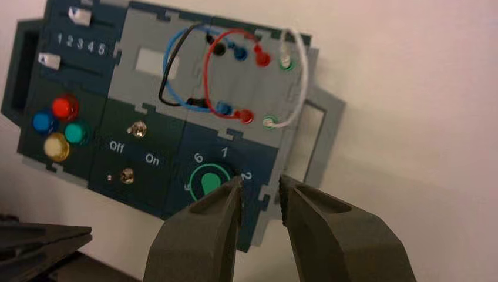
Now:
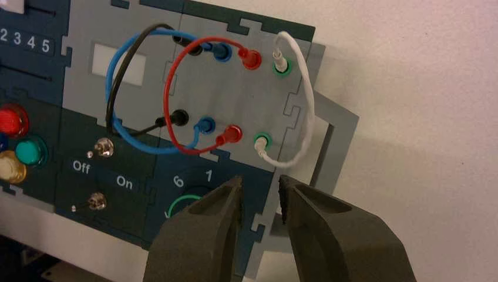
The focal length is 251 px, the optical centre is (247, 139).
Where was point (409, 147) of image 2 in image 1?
[393, 142]
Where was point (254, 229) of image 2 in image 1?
[261, 199]
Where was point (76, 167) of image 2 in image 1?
[112, 146]
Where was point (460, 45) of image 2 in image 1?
[428, 59]
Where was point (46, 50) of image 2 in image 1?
[101, 52]
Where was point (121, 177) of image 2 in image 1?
[150, 155]
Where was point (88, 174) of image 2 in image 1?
[122, 152]
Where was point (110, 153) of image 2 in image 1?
[143, 134]
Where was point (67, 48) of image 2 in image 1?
[118, 51]
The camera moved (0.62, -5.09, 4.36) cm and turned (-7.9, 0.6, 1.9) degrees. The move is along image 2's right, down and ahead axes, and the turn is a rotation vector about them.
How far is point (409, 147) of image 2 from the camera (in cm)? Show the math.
Same point in image 1: (393, 142)
Lens distortion: small
Corrected for the turn = (393, 142) rotated by (7.9, -0.6, -1.9) degrees = (390, 102)
Shift in y = 102 - 147 = -45 px
Pixels from centre = 102 - 139 = -37 px
Depth = (focal length × move down - pixels from centre × move ahead) / shift = (251 × (-5.09) - (-37) × 4.36) / (-45) = (-1277.59 - (-161.32)) / (-45) = -1116.27 / (-45) = 24.8 cm
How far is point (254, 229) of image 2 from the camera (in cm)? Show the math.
Same point in image 1: (261, 199)
Lens distortion: small
Corrected for the turn = (261, 199) rotated by (7.9, -0.6, -1.9) degrees = (259, 163)
Shift in y = 163 - 229 = -66 px
Pixels from centre = 163 - 139 = 24 px
Depth = (focal length × move down - pixels from centre × move ahead) / shift = (251 × (-5.09) - 24 × 4.36) / (-66) = (-1277.59 - 104.64) / (-66) = -1382.23 / (-66) = 20.9 cm
